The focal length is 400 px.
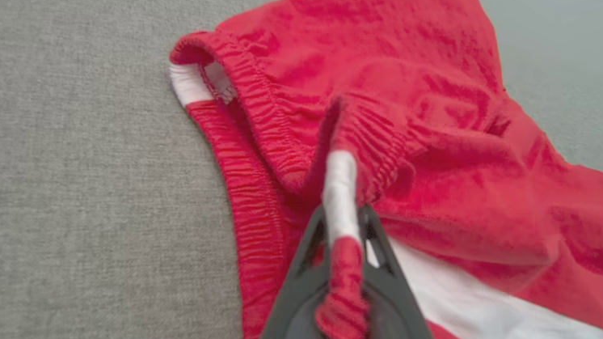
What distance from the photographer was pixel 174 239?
0.140 metres

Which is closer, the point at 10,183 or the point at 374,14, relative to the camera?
the point at 10,183

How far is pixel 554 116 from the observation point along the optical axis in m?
0.361

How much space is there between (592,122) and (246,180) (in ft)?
1.385

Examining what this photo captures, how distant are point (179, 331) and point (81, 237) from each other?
0.043 metres

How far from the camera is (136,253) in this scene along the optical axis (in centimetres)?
13.4

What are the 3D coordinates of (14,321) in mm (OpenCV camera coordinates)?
(-77, 41, 112)

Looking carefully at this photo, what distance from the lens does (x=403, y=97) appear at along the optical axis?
0.202 m

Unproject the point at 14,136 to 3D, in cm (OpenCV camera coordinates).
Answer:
(-9.8, -1.1, 14.7)

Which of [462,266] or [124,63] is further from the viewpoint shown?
[124,63]

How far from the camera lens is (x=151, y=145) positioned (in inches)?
6.45

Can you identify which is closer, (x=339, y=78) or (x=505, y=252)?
(x=505, y=252)

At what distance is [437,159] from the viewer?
135 millimetres

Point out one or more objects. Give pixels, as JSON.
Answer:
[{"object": "waistband", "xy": [345, 283]}]

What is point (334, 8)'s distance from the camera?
0.744ft

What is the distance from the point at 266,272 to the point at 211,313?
22mm

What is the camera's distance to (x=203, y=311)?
0.423 feet

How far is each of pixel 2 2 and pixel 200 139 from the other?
11.2 centimetres
